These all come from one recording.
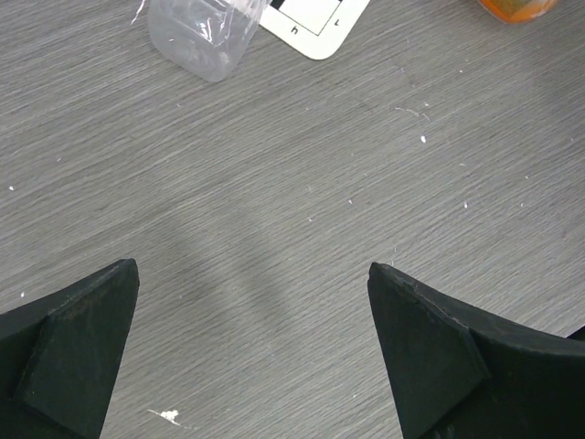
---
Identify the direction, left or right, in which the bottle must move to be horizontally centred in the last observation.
right
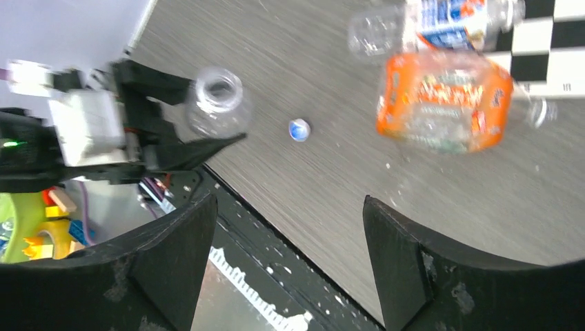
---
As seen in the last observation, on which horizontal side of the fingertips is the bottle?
right
